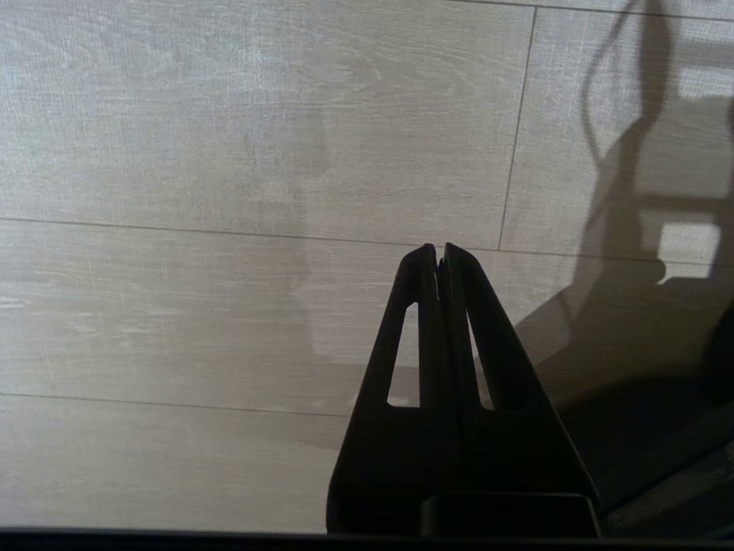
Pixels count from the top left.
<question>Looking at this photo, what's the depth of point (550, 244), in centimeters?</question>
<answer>Roughly 43.9 centimeters</answer>
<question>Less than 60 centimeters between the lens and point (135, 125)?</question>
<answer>Yes</answer>
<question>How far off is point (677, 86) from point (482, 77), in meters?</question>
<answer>Roughly 0.154 meters</answer>
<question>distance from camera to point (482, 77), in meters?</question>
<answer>Roughly 0.390 meters</answer>
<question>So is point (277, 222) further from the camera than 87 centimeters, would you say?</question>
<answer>No</answer>
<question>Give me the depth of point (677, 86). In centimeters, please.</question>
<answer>Roughly 37.9 centimeters</answer>
